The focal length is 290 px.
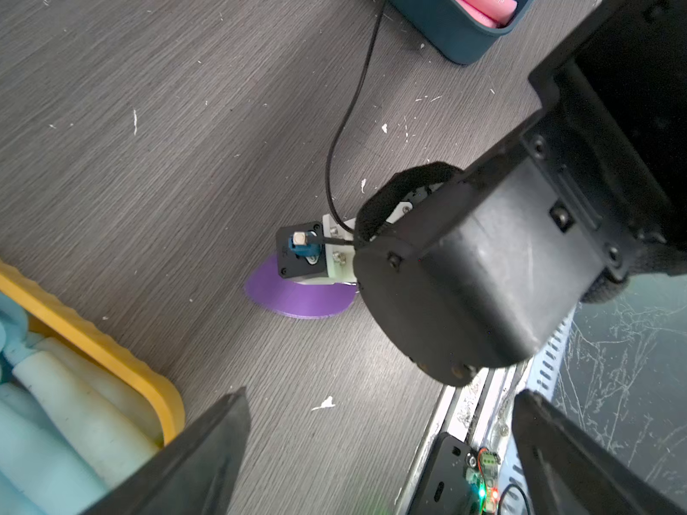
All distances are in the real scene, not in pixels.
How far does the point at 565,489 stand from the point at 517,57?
0.507m

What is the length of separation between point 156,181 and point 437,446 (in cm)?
34.0

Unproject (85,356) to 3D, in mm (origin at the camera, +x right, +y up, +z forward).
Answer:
(-179, -65, 226)

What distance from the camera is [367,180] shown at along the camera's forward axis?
1.017 feet

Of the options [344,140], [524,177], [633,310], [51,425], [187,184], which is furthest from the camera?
[633,310]

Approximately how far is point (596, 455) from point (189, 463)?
94 mm

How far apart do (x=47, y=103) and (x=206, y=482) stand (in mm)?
328

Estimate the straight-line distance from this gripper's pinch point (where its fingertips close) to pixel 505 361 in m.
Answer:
0.045

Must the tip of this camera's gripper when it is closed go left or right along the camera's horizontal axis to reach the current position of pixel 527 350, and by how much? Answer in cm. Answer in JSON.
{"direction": "right", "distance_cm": 3.6}

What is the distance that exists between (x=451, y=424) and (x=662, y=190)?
26.4 centimetres

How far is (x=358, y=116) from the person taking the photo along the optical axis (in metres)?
0.321

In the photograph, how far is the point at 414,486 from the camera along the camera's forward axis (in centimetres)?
26.4

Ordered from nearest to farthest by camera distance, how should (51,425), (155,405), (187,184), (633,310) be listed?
(155,405), (51,425), (187,184), (633,310)

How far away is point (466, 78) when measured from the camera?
36.4cm

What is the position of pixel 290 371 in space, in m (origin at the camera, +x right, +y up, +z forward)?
(-0.045, -0.094, 0.263)

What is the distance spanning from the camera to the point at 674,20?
6.0 centimetres

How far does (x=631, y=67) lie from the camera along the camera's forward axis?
7.2 centimetres

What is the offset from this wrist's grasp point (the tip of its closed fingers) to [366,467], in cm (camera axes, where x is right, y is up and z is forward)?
(1.1, -12.7, 16.5)

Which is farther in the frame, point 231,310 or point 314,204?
point 314,204

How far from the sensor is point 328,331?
0.902ft

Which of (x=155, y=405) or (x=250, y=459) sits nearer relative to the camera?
(x=155, y=405)

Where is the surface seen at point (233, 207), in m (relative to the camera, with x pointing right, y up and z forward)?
(-0.100, 0.044, 0.279)

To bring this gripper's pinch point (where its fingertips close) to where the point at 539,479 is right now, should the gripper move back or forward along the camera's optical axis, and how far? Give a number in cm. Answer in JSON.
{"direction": "back", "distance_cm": 2.2}

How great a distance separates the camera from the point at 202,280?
0.863ft

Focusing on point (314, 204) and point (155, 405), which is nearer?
point (155, 405)

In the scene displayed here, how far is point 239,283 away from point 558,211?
247 millimetres

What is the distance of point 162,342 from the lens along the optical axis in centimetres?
25.0
